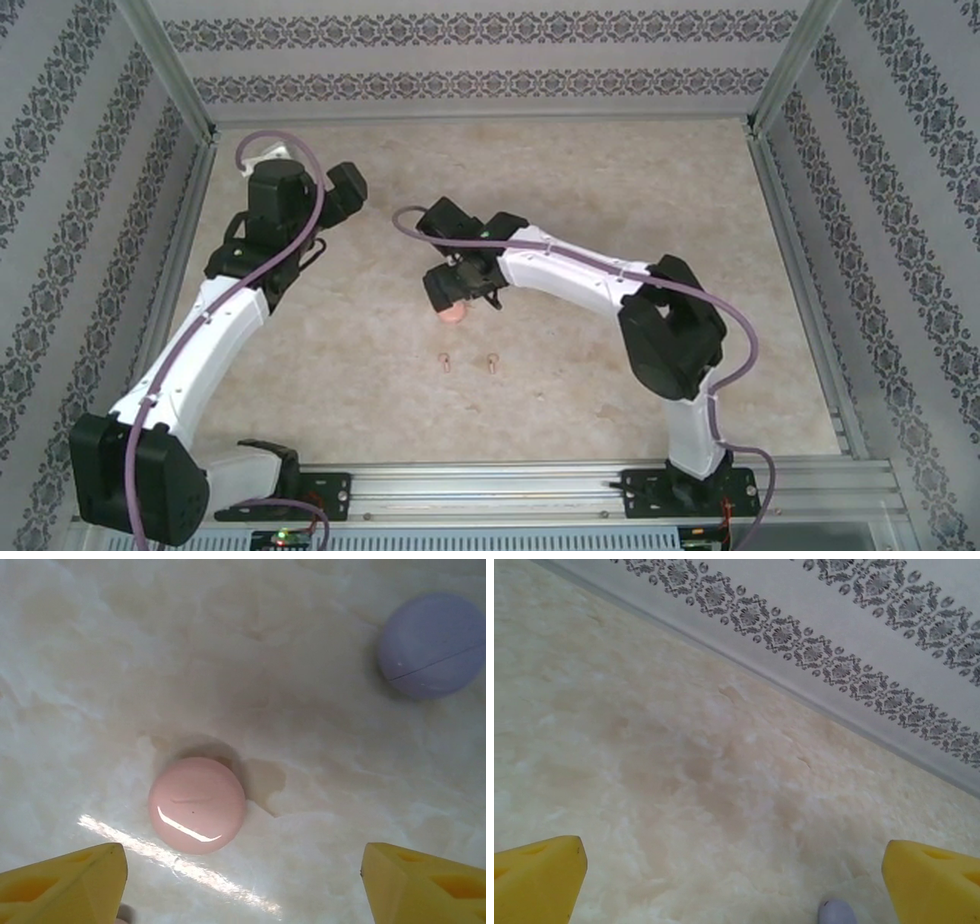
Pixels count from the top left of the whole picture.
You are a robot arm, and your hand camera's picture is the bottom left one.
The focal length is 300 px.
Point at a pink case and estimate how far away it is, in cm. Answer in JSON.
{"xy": [198, 804], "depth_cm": 14.8}
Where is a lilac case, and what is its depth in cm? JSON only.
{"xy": [434, 644], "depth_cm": 13.6}
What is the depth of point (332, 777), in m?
0.16
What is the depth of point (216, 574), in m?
0.15
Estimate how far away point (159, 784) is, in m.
0.15
